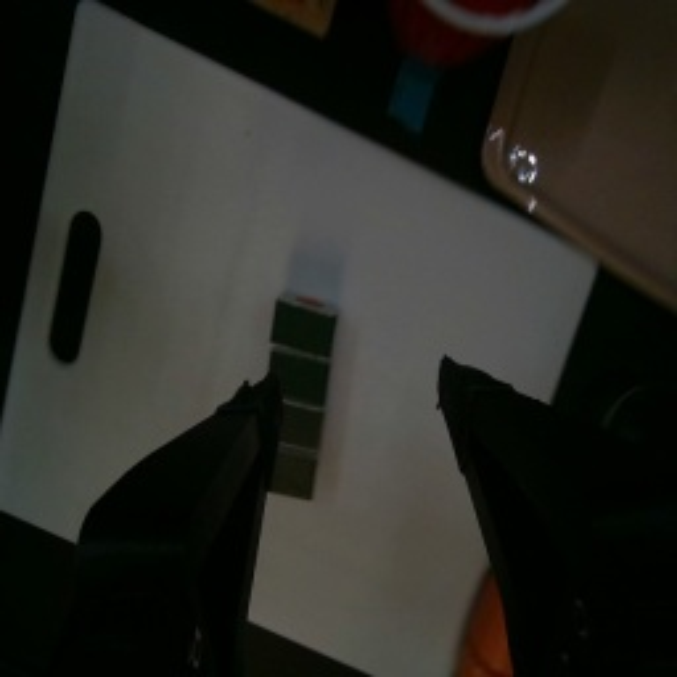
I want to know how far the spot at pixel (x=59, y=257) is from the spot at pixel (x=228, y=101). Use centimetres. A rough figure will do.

14 centimetres

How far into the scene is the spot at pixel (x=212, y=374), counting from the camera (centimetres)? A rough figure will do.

29 centimetres

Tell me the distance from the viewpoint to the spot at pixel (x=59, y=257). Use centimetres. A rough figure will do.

28 centimetres

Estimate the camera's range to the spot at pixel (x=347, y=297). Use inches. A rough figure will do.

11 inches

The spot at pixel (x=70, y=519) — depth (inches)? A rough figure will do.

12 inches

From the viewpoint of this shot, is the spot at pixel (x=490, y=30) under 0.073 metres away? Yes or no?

no

